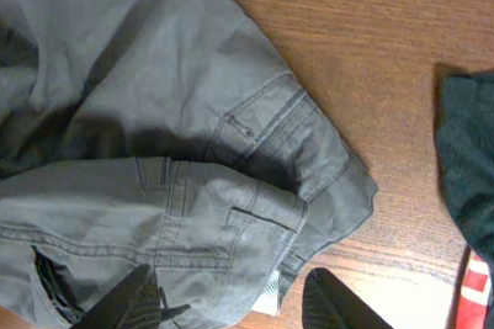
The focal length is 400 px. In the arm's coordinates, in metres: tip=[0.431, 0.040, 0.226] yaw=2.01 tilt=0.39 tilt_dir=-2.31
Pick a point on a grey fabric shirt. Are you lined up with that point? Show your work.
Grey fabric shirt: at (74, 63)
Spot straight below the gripper: (274, 171)
Offset right in the image ≈ -0.160 m
Offset up in the image ≈ 0.080 m
Image right, in the arm's axes = (cos(yaw), sin(yaw)) = (cos(2.01), sin(2.01)) = (-0.425, 0.905)
Image up, in the arm's axes = (-sin(yaw), cos(yaw)) = (-0.905, -0.425)
Move = offset right × image right + offset up × image up = -0.160 × (-0.425, 0.905) + 0.080 × (-0.905, -0.425) = (-0.004, -0.179) m
Target = tip + move = (0.431, 0.040) + (-0.004, -0.179) = (0.427, -0.139) m
Distance to move = √((-0.004)² + (-0.179)²) = 0.179 m
Lined up (within 0.02 m)? 0.179 ≥ 0.02, so no
